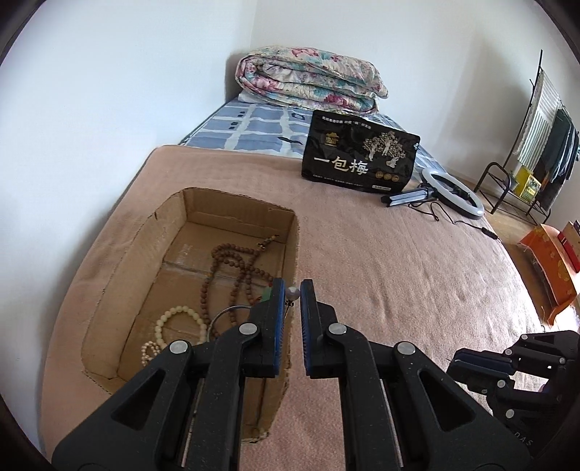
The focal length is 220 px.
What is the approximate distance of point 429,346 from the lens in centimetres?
22.6

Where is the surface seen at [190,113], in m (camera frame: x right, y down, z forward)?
(-0.320, -0.365, 0.592)

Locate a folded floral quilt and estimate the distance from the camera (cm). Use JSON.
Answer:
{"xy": [308, 77], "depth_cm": 86.9}

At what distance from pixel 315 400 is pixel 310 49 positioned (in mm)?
1186

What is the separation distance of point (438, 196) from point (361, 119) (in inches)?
13.30

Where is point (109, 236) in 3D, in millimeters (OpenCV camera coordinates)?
(-281, 13, 263)

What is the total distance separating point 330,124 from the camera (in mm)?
387

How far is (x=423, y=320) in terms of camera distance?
0.841 ft

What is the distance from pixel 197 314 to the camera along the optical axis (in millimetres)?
216

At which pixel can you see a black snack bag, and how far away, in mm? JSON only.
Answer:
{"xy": [359, 153], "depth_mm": 416}

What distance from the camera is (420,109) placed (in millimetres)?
1336

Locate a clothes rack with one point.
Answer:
(537, 145)

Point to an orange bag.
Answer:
(550,267)

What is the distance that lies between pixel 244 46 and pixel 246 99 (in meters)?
0.464

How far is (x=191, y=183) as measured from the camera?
39.0cm

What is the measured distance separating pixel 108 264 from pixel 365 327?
35.4 centimetres

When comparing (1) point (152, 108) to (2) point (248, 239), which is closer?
(2) point (248, 239)

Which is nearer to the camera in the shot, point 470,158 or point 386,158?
point 386,158

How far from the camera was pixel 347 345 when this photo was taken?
0.227 feet

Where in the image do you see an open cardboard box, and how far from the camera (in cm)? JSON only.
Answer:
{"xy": [239, 197], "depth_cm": 28.1}

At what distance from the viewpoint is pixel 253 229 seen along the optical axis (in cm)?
30.8

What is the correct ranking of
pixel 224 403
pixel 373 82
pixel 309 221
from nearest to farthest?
pixel 224 403, pixel 309 221, pixel 373 82

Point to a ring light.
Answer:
[453, 193]
